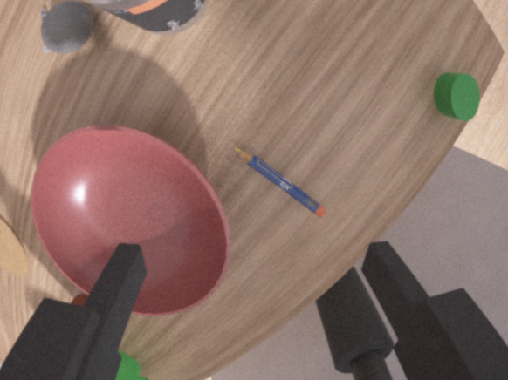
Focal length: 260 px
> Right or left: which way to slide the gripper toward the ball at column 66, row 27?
left
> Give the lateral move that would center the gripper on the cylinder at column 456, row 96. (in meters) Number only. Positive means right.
0.163
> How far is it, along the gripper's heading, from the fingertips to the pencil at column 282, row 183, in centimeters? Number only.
8.4
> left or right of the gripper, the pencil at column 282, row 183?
right
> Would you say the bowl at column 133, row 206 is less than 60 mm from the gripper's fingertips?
No
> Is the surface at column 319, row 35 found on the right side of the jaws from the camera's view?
Yes
